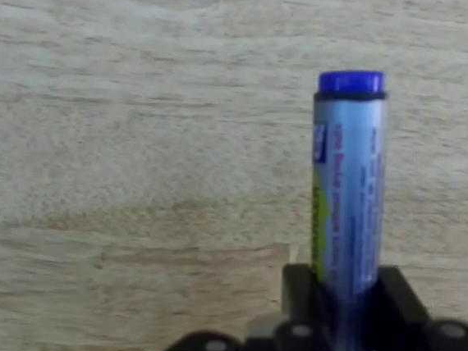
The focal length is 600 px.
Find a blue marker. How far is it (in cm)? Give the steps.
Pixel: (349, 98)
Opposite edges: (312, 231), (380, 232)
Span in the image = √((380 − 312)² + (232 − 231)²) = 68 px
True span ≈ 1.8 cm
Distance from the camera = focal length × true span / span in the image = 600 × 1.8 / 68 = 15.9 cm
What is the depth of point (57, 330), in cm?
26.7
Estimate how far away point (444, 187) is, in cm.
27.4
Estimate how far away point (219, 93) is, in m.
0.26
